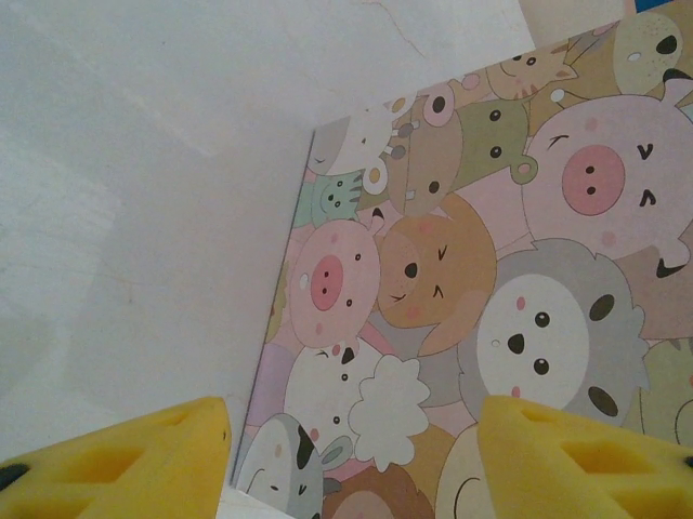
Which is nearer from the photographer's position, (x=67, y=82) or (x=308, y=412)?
(x=67, y=82)

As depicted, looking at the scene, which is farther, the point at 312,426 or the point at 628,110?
the point at 312,426

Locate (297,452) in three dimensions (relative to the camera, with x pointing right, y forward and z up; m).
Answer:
(-0.024, 0.200, -0.092)

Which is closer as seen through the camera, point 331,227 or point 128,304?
point 128,304

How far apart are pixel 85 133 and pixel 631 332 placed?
8.15 inches

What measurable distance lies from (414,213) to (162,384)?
0.137 metres

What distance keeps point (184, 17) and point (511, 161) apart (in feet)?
0.527

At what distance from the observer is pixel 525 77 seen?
0.600 ft

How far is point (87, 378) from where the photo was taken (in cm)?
16.1

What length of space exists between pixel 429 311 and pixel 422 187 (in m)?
0.061

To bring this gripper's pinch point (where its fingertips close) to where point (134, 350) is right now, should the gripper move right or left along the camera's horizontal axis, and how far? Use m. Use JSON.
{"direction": "left", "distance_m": 0.089}

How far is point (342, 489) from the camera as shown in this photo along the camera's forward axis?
18.0cm

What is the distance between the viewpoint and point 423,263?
193mm

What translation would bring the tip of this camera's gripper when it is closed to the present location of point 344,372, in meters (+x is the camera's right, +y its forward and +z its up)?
(-0.003, 0.107, -0.019)

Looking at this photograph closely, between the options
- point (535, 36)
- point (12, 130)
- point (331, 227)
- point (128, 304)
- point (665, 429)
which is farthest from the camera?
point (535, 36)

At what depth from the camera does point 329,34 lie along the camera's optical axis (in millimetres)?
270

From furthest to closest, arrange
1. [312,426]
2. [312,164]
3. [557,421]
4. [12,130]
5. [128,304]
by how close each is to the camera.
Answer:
1. [312,164]
2. [312,426]
3. [128,304]
4. [12,130]
5. [557,421]

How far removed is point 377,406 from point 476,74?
0.160m

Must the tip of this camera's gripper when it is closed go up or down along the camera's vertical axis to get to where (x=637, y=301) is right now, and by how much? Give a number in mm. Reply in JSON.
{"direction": "up", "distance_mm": 21}

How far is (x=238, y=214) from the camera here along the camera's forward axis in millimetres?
215

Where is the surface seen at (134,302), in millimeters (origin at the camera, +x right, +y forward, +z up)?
(-88, 175, -18)

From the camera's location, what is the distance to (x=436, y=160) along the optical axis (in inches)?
8.04

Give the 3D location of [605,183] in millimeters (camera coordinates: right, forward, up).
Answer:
(94, 153, 27)

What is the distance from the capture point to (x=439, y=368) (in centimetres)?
17.3

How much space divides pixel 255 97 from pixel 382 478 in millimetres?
192

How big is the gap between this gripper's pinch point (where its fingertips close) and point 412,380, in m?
0.090

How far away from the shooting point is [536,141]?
0.173 meters
